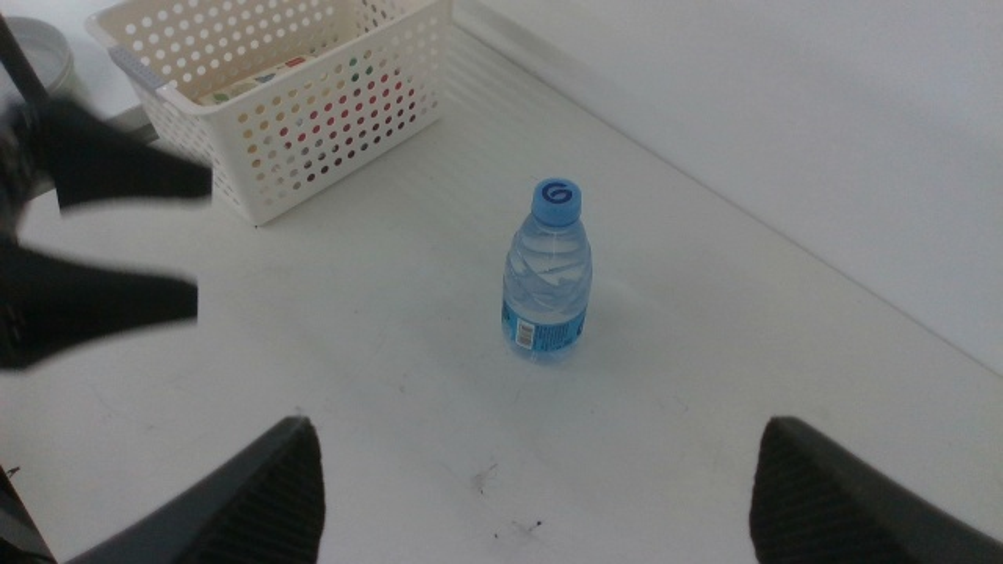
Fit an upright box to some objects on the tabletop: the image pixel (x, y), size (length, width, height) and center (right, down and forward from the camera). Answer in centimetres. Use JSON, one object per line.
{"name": "clear plastic water bottle", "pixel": [547, 276], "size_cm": [6.0, 3.8, 17.2], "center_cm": [3.2, 0.4, 51.0]}

